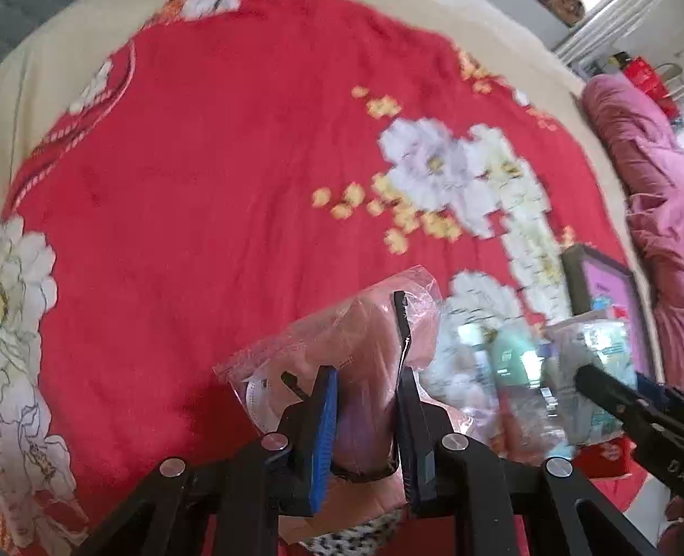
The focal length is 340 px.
Operator: Please verify whether the lens is less than 30 cm from the red floral blanket @ (199, 187).
Robot: yep
Operator: Where along the depth axis is the pink face-mask pack @ (370, 331), counting from the camera (centimetres)? Digits only.
Robot: 12.1
Operator: Which is the far one, the spot at (448, 150) or the spot at (300, 490)?
Robot: spot at (448, 150)
Operator: What's the length of the vector from the pink face-mask pack @ (370, 331) to the red floral blanket @ (199, 187) (centimetres)? Digits only.
Robot: 18.7
Operator: What distance is the spot at (293, 354) from the camera at (centimetres)? Digits only.
Robot: 13.2
Operator: Let me know the depth of the spot at (518, 67). Report lengths in centimetres. Digits only.
Robot: 74.5
Operator: Depth order question: does the spot at (217, 453) come after the spot at (617, 505) going away from the camera?
Robot: nope
